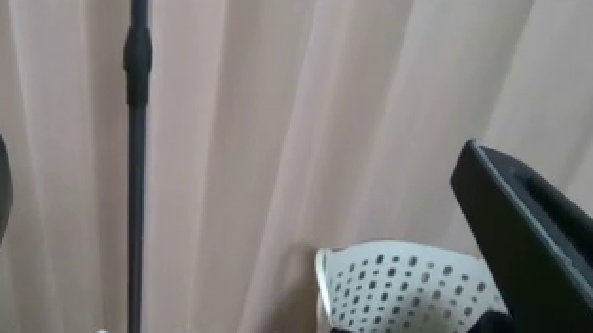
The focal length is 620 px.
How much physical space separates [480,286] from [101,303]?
0.78 metres

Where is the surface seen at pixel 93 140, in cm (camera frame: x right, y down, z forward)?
(-35.2, -4.6, 103.3)

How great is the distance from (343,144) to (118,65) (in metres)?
0.42

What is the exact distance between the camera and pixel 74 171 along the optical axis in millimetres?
1033

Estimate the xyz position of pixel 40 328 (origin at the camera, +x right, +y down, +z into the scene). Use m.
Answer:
(-0.534, 0.339, 1.210)

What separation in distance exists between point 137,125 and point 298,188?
18.29 inches

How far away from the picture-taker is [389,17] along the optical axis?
977 millimetres

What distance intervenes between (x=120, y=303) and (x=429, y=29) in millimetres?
792

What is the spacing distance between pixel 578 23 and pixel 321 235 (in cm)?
55.8

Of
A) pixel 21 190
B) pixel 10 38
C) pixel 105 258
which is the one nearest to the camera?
pixel 10 38

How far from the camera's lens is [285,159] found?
1064 mm

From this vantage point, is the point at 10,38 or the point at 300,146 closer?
the point at 10,38

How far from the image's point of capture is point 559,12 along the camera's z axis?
1.02 metres

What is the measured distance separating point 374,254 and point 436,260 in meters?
0.13

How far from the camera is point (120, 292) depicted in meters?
1.23

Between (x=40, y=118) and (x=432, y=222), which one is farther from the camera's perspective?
(x=432, y=222)

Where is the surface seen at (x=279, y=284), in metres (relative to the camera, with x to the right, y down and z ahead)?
(-0.040, 0.249, 1.305)

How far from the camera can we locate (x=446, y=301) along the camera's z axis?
1349mm

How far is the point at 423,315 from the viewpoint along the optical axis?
138.0 cm

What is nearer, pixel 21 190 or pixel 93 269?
pixel 21 190

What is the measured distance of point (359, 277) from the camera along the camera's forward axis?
1307mm

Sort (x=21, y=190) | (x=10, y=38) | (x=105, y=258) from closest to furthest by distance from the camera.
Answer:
(x=10, y=38) < (x=21, y=190) < (x=105, y=258)

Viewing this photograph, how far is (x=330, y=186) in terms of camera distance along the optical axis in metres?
1.18
